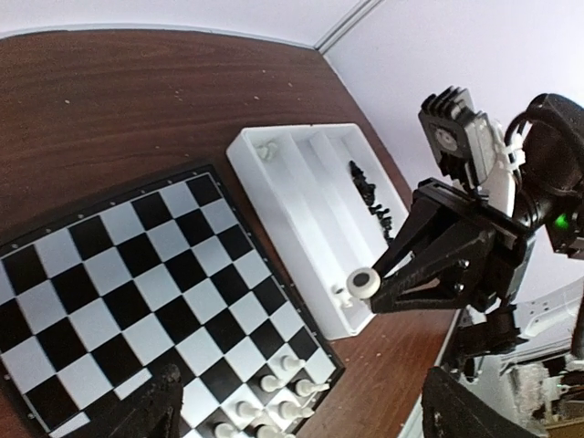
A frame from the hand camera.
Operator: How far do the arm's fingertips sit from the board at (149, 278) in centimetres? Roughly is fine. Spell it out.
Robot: nineteen centimetres
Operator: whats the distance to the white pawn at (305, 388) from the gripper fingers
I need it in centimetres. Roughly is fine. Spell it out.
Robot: twenty-one centimetres
